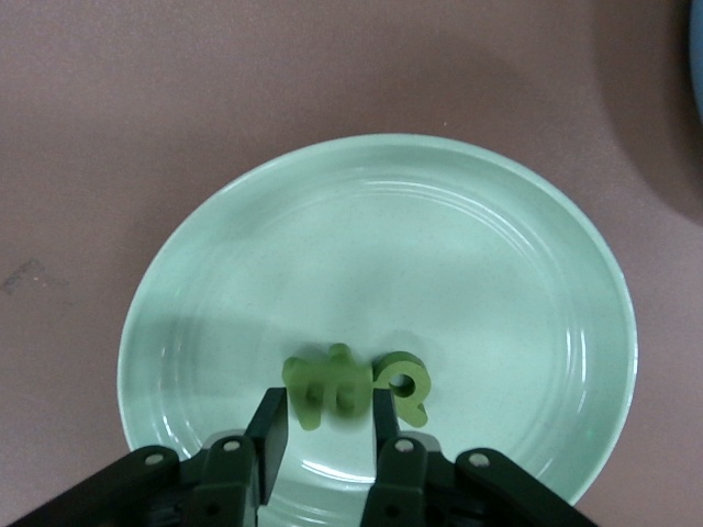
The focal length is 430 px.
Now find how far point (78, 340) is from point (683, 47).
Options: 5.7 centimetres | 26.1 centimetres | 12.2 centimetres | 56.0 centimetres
26.1 centimetres
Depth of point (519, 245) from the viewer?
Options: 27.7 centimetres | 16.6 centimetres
16.6 centimetres
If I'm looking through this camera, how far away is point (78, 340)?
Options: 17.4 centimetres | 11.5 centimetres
17.4 centimetres
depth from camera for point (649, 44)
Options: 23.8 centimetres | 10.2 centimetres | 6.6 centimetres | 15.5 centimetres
15.5 centimetres
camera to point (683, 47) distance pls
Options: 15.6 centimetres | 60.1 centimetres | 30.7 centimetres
15.6 centimetres
